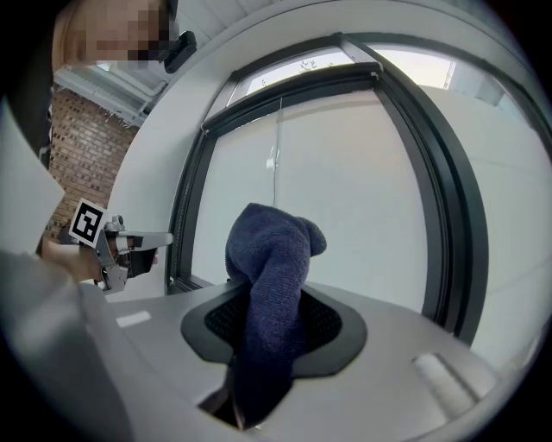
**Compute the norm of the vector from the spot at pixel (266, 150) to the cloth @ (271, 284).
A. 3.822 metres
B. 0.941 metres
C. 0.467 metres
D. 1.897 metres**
C

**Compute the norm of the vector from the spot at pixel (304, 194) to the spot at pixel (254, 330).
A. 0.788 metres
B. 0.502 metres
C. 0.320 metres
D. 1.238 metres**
C

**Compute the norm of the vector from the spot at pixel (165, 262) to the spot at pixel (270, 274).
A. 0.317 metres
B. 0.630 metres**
B

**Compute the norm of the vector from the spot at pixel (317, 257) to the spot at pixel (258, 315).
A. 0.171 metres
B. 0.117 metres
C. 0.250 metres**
C

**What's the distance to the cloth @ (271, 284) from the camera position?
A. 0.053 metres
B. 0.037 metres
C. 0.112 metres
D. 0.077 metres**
D

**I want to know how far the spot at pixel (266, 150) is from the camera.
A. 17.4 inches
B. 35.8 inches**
A

